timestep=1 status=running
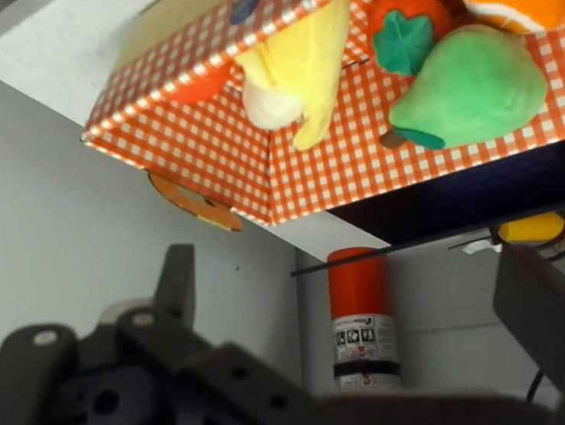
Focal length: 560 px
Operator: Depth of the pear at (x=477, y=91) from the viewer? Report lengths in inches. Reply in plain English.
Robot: Close to 11.5 inches.
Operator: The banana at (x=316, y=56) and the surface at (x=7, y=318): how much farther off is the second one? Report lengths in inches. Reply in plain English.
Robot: My estimate is 6.7 inches.
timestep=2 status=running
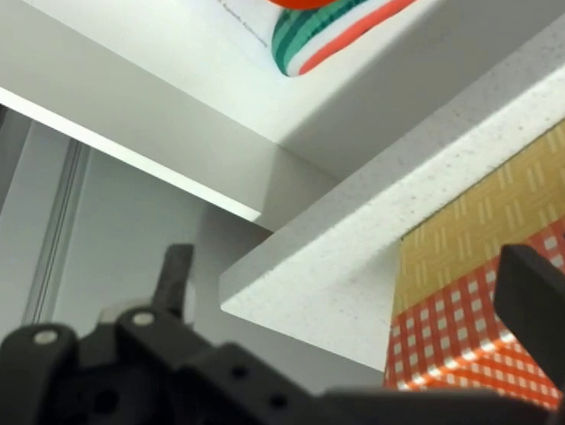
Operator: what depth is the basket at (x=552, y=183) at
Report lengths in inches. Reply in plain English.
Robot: It's 10.8 inches away.
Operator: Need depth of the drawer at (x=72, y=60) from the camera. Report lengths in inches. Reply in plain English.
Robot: Roughly 15.6 inches from the viewpoint.
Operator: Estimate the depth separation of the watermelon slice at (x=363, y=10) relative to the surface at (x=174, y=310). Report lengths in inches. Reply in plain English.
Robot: It's 9.5 inches deeper.
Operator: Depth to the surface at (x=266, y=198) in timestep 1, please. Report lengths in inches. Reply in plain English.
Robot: 17.1 inches or so.
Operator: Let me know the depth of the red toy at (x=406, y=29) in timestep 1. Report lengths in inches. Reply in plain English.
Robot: Roughly 12.7 inches.
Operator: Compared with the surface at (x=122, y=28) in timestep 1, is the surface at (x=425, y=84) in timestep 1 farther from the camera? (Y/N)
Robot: N
